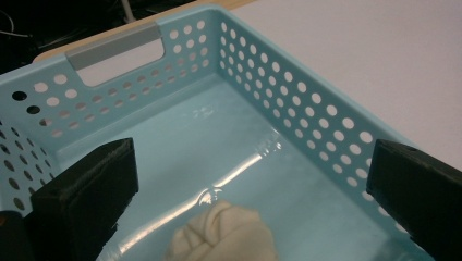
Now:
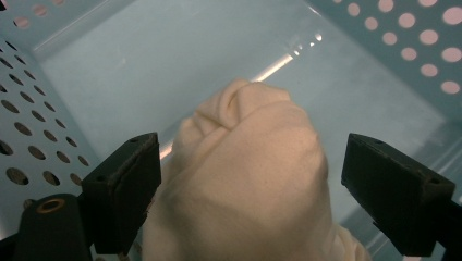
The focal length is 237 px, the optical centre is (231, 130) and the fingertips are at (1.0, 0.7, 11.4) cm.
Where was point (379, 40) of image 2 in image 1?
[318, 157]
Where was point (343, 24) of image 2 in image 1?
[294, 140]
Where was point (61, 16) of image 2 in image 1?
[88, 128]
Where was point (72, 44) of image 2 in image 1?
[90, 149]
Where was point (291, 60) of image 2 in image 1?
[260, 159]
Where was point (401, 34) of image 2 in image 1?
[330, 155]
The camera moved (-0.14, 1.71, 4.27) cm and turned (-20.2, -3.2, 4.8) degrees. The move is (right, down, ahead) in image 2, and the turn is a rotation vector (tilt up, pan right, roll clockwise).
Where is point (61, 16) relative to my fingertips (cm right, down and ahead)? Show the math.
Same point in image 1: (88, 128)
Lens distortion: small
With the camera's turn undone = (88, 128) rotated by (20.2, 3.2, -4.8) degrees = (95, 54)
Shift in y = 54 - 16 = 38 px
Pixels from centre = 54 - 130 = -76 px
Depth = (focal length * move down - pixels from centre * move ahead) / shift = (237 * 1.71 - (-76) * 4.27) / 38 = (405.27 - (-324.52)) / 38 = 729.79 / 38 = 19.2 cm
Right of the camera = (x - centre x) * depth / focal length = (61 - 231) * 19.2 / 237 = -13.8 cm
Down from the camera = (y - centre y) * depth / focal length = (16 - 130) * 19.2 / 237 = -9.2 cm
Offset = (right, down, depth) - fingertips = (-13.8, -9.2, 19.2) - (1.0, 0.7, 11.4) = (-14.8, -9.9, 7.8) cm
Between the fingers? no
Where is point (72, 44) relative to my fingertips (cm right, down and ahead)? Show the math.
Same point in image 1: (90, 149)
Lens distortion: small, but there's too little parallax to triangulate reliably
Estimated depth: about 19.1 cm
Right of the camera: about -12.9 cm
Down from the camera: about -7.1 cm
Offset = (right, down, depth) - fingertips = (-12.9, -7.1, 19.1) - (1.0, 0.7, 11.4) = (-13.9, -7.8, 7.7) cm
Between the fingers? no
